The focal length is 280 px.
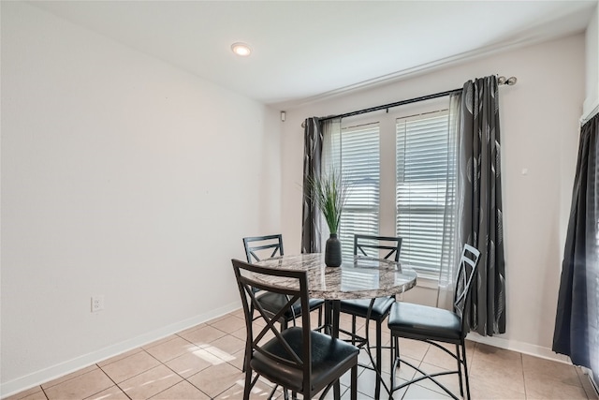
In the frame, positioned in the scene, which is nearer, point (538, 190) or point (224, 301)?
point (538, 190)

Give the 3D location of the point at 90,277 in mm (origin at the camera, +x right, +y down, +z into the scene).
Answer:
(-1637, 608, 2201)

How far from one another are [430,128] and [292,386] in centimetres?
258

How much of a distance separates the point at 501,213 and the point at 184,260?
2.93 meters

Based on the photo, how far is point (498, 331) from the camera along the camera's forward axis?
7.66ft

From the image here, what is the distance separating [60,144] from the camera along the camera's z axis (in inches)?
80.7

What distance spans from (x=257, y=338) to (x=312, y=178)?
7.78 ft

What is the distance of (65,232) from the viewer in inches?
81.5

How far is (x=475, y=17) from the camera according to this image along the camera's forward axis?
6.54 ft

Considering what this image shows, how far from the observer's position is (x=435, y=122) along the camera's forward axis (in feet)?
9.16

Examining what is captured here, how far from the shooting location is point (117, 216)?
2354 mm

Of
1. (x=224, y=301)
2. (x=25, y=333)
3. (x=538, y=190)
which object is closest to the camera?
(x=25, y=333)

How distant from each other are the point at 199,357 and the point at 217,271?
100 cm

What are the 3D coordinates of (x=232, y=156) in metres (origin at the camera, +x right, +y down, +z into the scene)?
(-0.79, -0.51, 3.33)

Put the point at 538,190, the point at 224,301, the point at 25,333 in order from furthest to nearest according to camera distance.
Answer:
the point at 224,301 → the point at 538,190 → the point at 25,333

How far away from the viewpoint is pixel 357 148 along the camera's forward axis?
3326mm

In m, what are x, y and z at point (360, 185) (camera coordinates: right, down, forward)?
(0.72, -0.16, 3.29)

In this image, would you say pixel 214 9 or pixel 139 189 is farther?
pixel 139 189

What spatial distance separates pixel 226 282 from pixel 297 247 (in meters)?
1.05

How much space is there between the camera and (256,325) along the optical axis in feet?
9.43

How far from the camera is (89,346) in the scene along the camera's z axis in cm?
218

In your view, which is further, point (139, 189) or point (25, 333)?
point (139, 189)

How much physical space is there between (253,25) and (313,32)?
1.50 ft
